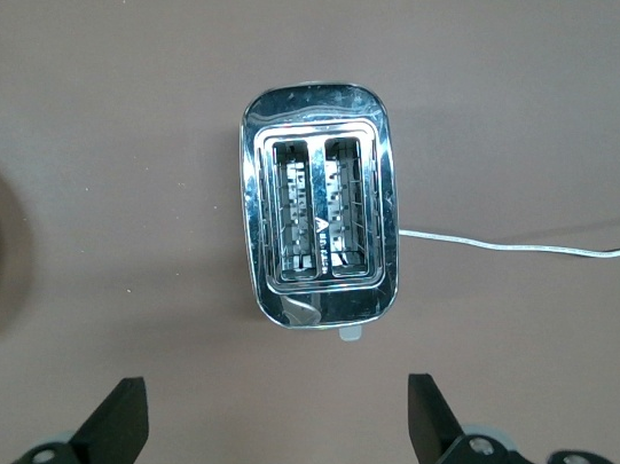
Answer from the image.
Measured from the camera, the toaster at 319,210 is 17.4in away.
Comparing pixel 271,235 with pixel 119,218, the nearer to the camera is pixel 271,235.
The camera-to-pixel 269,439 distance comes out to 25.5in.
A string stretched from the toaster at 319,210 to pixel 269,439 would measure 15.3in.
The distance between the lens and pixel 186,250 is 24.4in.
